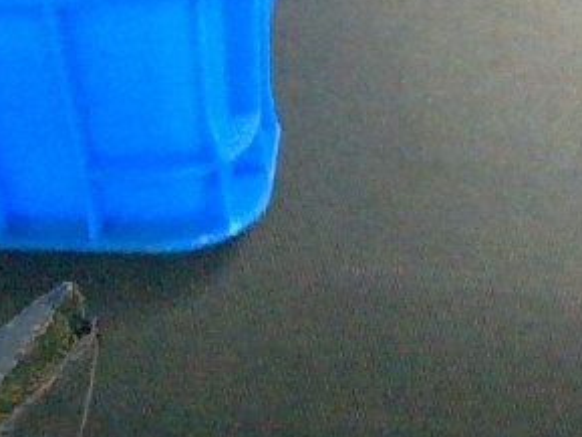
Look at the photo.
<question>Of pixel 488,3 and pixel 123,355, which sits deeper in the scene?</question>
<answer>pixel 488,3</answer>
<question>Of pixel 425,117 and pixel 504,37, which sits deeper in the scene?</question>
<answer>pixel 504,37</answer>
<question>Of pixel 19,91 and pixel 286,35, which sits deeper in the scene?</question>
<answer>pixel 286,35</answer>
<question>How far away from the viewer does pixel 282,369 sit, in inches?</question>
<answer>9.0</answer>
